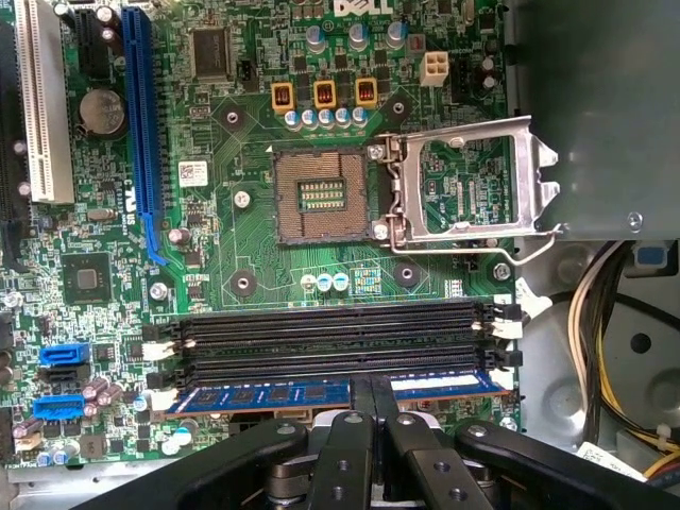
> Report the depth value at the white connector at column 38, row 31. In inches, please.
6.8in
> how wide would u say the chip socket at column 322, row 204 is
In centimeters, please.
4.1cm
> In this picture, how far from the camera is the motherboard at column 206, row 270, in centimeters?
19.2cm
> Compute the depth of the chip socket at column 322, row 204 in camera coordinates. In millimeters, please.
190mm
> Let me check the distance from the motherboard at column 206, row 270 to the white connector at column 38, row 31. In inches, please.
4.8in
